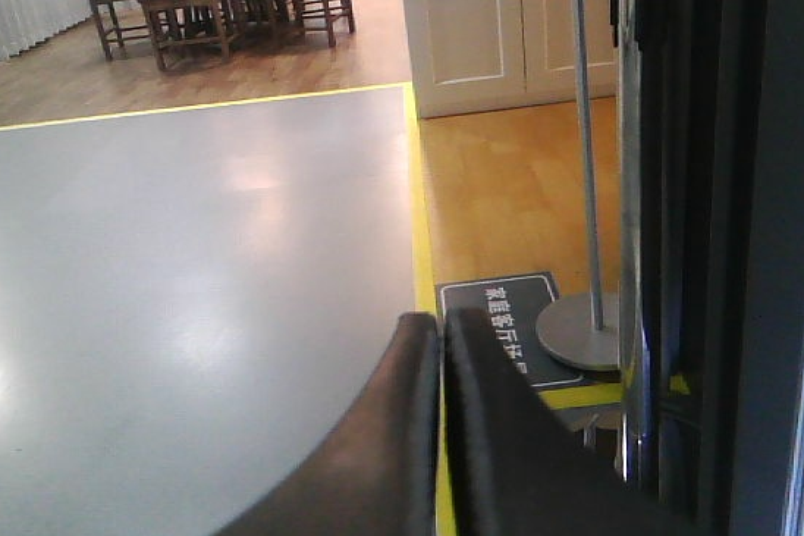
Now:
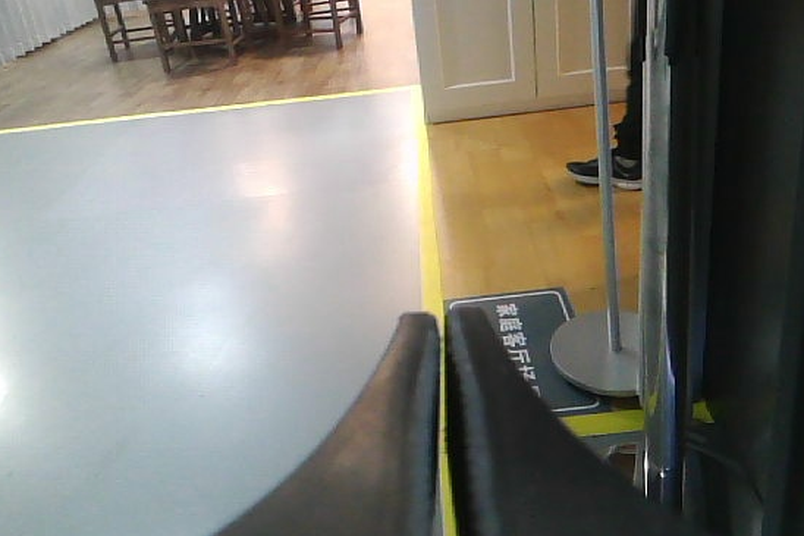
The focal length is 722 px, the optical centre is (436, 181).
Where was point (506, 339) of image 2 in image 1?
[495, 320]
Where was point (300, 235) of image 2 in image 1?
[294, 226]
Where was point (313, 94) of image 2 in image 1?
[306, 91]
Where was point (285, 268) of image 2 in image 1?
[280, 257]
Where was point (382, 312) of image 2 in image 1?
[376, 296]
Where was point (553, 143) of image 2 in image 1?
[541, 136]
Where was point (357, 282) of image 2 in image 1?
[350, 270]
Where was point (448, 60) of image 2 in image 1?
[438, 57]
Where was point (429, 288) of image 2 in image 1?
[421, 274]
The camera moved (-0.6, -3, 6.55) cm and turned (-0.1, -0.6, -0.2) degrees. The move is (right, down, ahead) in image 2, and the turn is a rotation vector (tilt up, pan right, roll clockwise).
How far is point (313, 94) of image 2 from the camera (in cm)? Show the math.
In image 1: (306, 91)
Lens distortion: small
Without the rotation = (306, 91) rotated by (0.1, 0.6, 0.2) degrees = (314, 89)
Shift in y = 89 - 94 = -5 px, too small to triangulate
Depth: about 358.0 cm
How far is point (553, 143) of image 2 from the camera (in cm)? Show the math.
In image 1: (541, 136)
Lens distortion: small
Without the rotation = (541, 136) rotated by (0.1, 0.6, 0.2) degrees = (549, 135)
Shift in y = 135 - 143 = -8 px, too small to triangulate
Depth: about 268.3 cm
